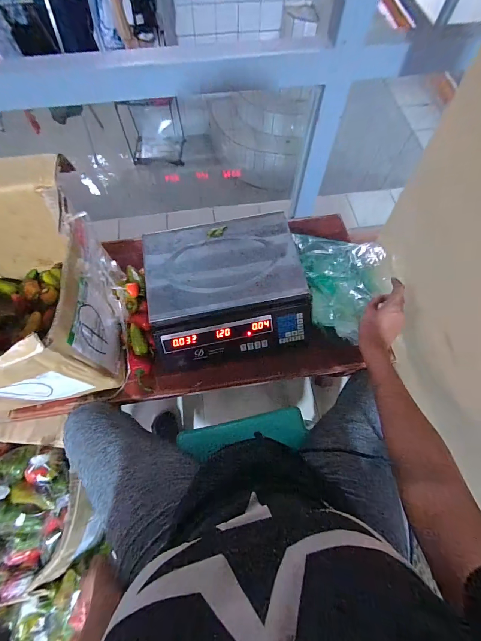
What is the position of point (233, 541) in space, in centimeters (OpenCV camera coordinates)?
(-0.6, 19.3, 25.2)

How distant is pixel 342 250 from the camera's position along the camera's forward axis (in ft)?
2.26

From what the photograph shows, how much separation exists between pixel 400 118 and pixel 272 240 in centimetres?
154.8

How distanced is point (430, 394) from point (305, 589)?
0.44 meters

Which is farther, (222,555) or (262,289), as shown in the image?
(262,289)

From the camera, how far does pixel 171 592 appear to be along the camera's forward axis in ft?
0.70

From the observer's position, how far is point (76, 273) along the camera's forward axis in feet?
1.58

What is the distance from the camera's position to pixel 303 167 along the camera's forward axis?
0.70m

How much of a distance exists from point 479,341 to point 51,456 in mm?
854

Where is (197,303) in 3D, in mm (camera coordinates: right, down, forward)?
(-88, -35, 587)

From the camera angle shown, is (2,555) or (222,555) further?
(2,555)

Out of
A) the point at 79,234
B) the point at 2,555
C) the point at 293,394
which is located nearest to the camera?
the point at 79,234

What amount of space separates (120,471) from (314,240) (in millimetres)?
664

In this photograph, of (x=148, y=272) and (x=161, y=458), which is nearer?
(x=161, y=458)

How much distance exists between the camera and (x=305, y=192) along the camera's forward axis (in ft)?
2.45

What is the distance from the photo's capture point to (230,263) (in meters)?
0.63

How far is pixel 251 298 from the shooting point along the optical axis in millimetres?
601

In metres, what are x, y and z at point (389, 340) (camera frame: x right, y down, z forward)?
(0.266, 0.035, 0.512)

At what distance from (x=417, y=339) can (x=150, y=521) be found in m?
0.57

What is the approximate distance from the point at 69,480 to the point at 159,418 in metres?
0.35

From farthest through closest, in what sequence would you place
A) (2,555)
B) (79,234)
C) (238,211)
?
(238,211) → (2,555) → (79,234)

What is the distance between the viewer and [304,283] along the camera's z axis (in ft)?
2.02

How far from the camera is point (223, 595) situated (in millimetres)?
211
